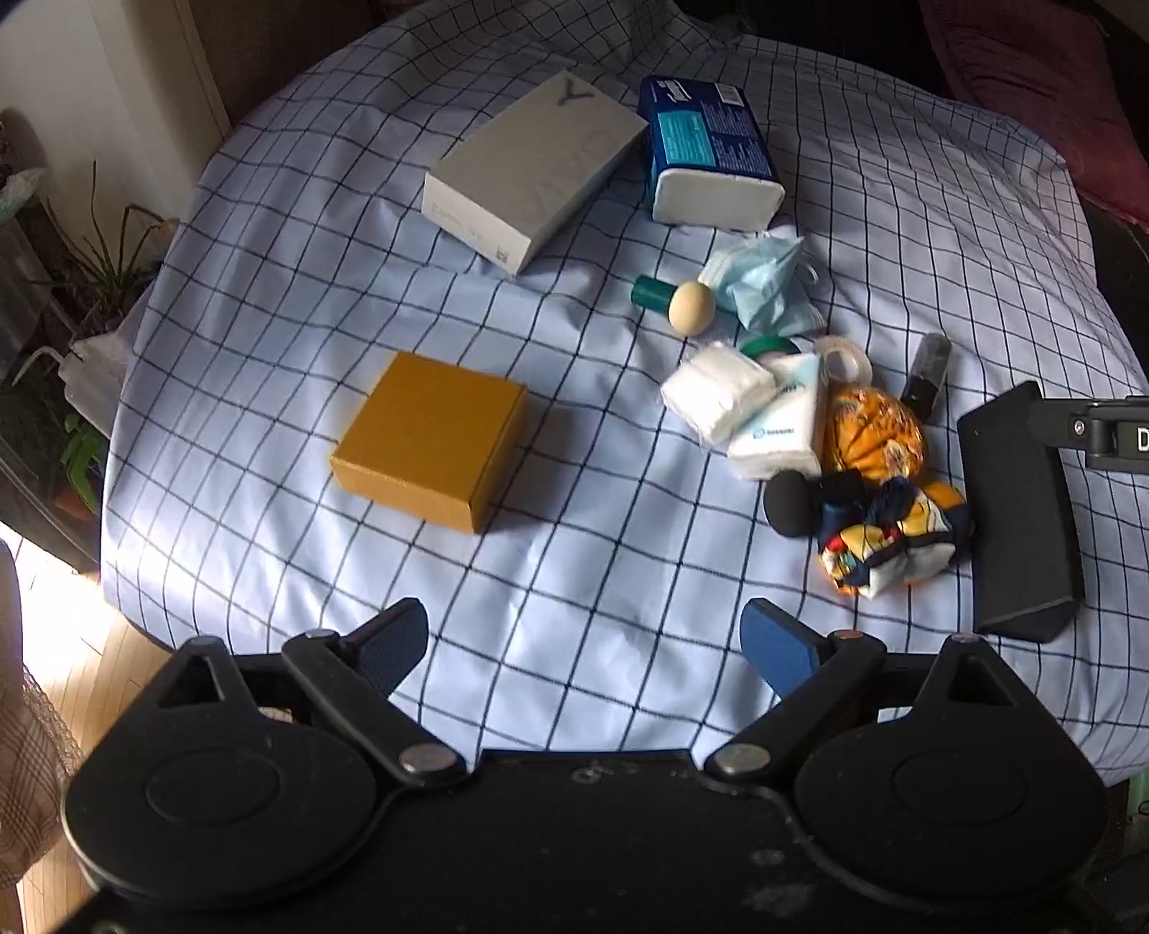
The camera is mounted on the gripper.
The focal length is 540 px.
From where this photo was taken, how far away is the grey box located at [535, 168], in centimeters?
Close to 33.9 centimeters.
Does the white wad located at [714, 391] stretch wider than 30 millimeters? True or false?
true
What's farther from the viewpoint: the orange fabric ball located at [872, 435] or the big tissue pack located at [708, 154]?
The big tissue pack is the farther one.
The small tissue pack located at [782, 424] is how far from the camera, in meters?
0.278 meters, roughly.
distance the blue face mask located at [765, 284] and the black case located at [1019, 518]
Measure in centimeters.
It's about 22.4 centimeters.
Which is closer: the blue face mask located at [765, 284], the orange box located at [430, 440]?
The orange box is in front.
